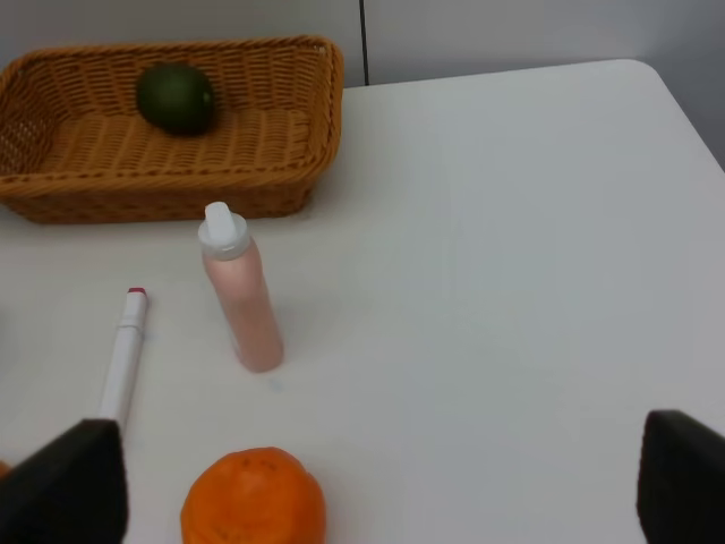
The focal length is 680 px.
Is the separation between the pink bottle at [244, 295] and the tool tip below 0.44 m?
yes
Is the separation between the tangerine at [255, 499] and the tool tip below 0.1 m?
no
